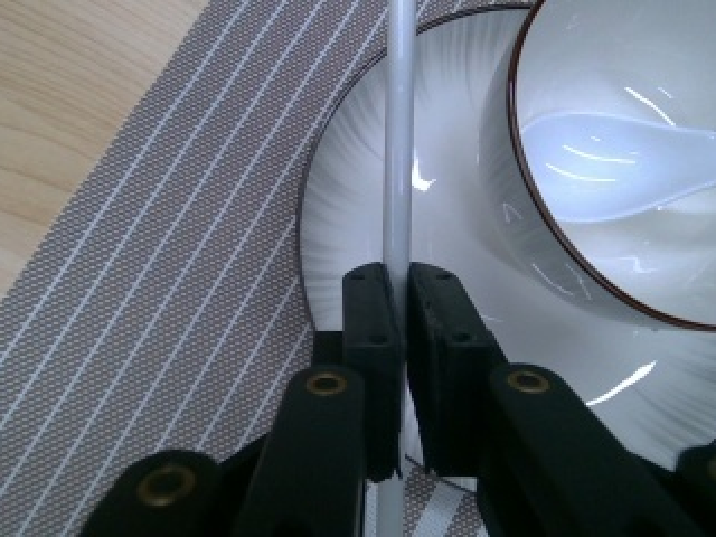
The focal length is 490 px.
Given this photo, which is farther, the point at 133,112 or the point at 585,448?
the point at 133,112

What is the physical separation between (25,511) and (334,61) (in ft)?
0.670

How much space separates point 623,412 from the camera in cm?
18.6

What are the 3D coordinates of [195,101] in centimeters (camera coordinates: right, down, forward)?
(-6.5, -6.7, 19.3)

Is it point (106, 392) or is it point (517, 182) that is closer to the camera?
point (517, 182)

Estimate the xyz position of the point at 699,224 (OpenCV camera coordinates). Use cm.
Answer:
(12.7, -1.6, 18.1)

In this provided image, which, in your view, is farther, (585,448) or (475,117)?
(475,117)

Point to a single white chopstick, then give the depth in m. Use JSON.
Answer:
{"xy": [397, 135], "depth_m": 0.096}

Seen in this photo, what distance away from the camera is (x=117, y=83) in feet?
0.626

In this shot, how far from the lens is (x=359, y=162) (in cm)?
18.4

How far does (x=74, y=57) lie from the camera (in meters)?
0.190

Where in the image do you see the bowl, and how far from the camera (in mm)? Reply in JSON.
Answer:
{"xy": [665, 258], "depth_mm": 180}

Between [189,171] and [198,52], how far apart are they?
0.164 feet

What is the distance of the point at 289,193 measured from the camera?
19.3 centimetres

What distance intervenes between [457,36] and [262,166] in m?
0.089

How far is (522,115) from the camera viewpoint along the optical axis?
17.4 centimetres

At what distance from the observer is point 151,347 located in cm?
17.9

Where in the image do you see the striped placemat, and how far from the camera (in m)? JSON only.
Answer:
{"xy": [159, 291], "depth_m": 0.182}

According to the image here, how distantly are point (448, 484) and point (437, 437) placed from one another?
0.410 ft

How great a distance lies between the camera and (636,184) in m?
0.167

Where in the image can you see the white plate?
(374, 202)
